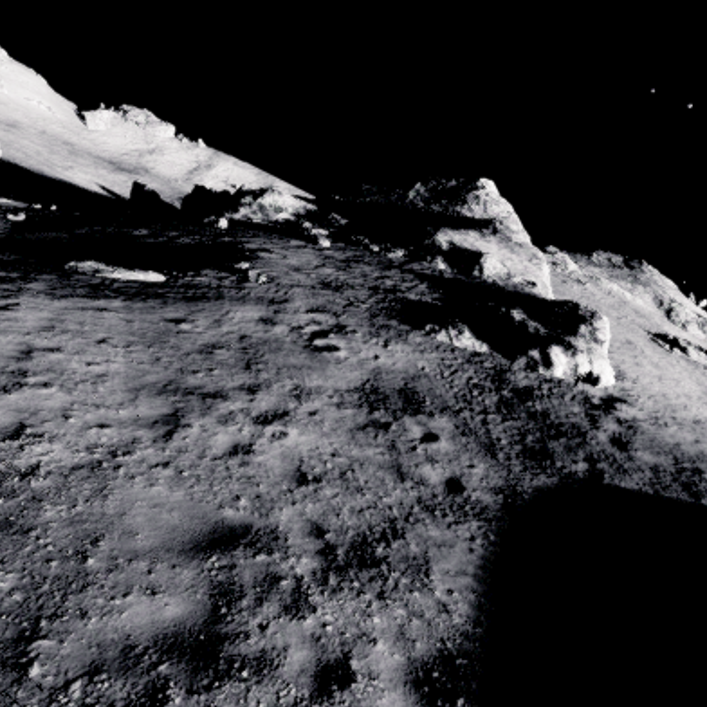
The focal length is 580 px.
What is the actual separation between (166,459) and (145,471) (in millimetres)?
536

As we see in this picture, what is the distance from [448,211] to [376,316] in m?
31.7

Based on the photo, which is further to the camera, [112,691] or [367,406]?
[367,406]

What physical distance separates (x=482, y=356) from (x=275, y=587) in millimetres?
15418

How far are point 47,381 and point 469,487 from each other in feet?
24.9

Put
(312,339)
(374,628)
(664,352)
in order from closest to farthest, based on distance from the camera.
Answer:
1. (374,628)
2. (312,339)
3. (664,352)

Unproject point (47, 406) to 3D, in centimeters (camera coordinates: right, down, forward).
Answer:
(-442, 78, 783)

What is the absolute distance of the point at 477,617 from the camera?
7.31 m

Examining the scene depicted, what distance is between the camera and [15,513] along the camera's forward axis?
5.75 meters

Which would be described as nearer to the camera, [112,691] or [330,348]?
[112,691]

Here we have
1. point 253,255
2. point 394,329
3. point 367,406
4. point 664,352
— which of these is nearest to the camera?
point 367,406

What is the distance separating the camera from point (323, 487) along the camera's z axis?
8910mm

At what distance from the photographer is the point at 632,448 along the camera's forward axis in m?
16.8

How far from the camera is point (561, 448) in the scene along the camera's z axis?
15.0 meters

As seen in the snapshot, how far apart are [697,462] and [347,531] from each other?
13.1m

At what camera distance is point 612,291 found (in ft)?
170

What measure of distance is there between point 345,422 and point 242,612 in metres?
6.11

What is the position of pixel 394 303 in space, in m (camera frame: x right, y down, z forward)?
(1.50, -2.03, 23.70)

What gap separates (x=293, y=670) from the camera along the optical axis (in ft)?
17.4

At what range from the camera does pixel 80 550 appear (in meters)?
5.58

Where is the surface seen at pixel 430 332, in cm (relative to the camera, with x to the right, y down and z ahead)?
(256, -77, 2092)

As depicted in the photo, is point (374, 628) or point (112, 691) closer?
point (112, 691)

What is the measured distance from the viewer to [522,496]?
1160 centimetres
